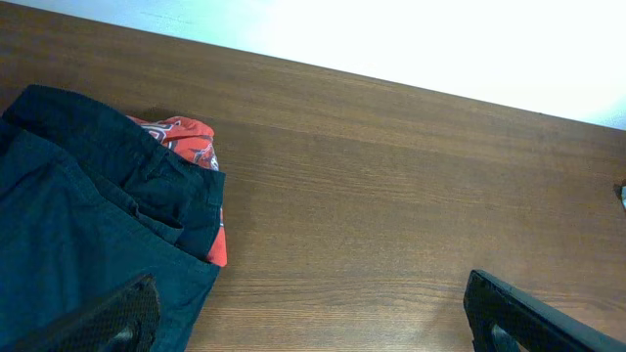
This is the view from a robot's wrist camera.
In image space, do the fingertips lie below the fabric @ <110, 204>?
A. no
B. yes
B.
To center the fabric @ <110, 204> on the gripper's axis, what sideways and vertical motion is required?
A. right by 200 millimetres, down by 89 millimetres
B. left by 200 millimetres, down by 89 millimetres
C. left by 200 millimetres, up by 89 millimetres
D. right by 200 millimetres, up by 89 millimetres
B.
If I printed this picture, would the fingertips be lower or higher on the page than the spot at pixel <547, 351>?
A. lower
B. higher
B.
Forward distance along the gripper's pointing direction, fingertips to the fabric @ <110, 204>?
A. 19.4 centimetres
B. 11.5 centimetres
A.
